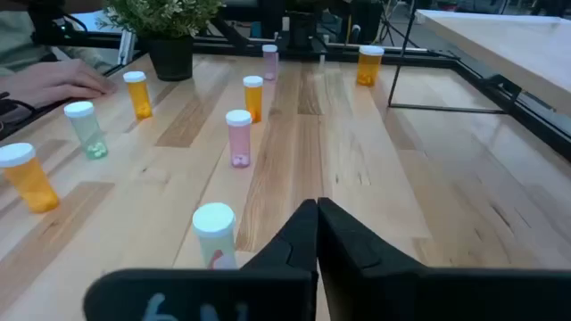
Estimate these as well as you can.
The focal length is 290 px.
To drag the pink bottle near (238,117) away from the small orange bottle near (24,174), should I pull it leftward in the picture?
No.
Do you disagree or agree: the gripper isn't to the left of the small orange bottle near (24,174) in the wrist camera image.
Agree.
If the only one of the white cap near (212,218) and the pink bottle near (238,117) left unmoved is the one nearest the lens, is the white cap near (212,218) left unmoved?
Yes.
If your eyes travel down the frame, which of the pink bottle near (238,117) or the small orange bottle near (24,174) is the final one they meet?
The small orange bottle.
